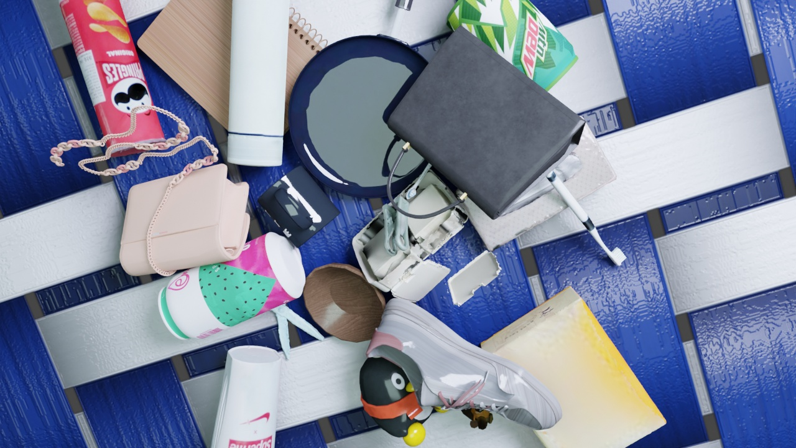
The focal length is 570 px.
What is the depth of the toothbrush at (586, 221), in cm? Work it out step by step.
Edges: (548, 174), (622, 263)
Actual span across the line of sight ≈ 14.0 cm
Span in the image = √((622 − 548)² + (263 − 174)²) = 116 px
Distance = focal length × actual span ÷ span in the image = 570 × 14.0 ÷ 116 = 68.8 cm
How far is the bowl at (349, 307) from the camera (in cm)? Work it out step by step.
Edges: (304, 301), (385, 301)
Actual span across the line of sight ≈ 10.5 cm
Span in the image = 385 − 304 = 81 px
Distance = focal length × actual span ÷ span in the image = 570 × 10.5 ÷ 81 = 73.9 cm
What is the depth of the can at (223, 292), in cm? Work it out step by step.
Edges: (162, 321), (301, 257)
Actual span across the line of sight ≈ 19.0 cm
Span in the image = √((301 − 162)² + (321 − 257)²) = 153 px
Distance = focal length × actual span ÷ span in the image = 570 × 19.0 ÷ 153 = 70.8 cm
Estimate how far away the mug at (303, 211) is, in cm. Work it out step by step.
Edges: (278, 180), (319, 231)
Actual span across the line of sight ≈ 8.1 cm
Span in the image = √((319 − 278)² + (231 − 180)²) = 65 px
Distance = focal length × actual span ÷ span in the image = 570 × 8.1 ÷ 65 = 71.0 cm
